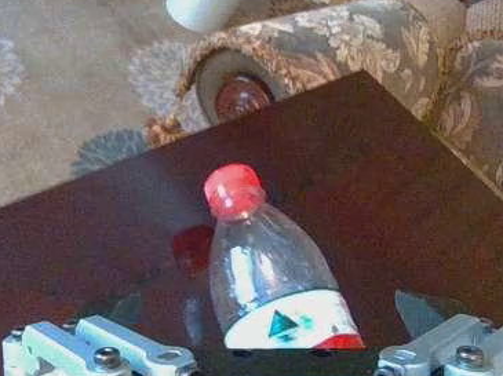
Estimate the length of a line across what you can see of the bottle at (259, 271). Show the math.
Actual span ≈ 5.8 cm
Opposite edges: (211, 293), (316, 247)
Span in pixels = √((316 - 211)² + (293 - 247)²) = 115 px
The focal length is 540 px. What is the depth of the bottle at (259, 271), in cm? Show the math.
Distance from the camera = focal length · actual span / span in pixels = 540 · 5.8 / 115 = 27.2 cm
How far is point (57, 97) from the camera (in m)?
1.481
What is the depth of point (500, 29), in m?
1.360
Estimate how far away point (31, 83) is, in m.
1.469
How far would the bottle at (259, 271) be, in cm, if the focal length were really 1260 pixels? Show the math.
Distance from the camera = focal length · actual span / span in pixels = 1260 · 5.8 / 115 = 63.5 cm
